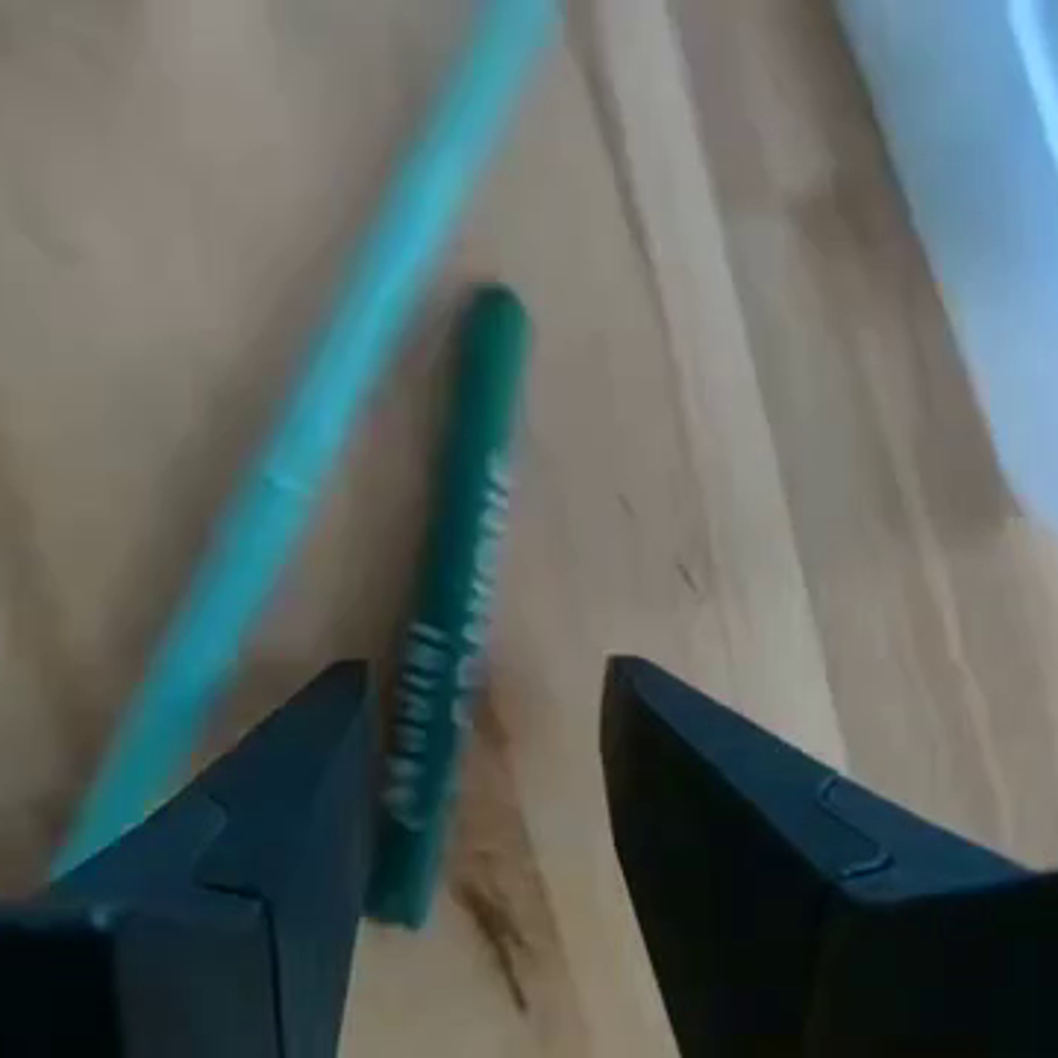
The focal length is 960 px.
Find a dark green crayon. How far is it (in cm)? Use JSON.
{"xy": [448, 589], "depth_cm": 11.0}
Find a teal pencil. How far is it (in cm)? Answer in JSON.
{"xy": [292, 442], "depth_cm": 10.8}
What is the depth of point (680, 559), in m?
0.119
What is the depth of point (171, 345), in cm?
10.6
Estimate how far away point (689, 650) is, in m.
0.120
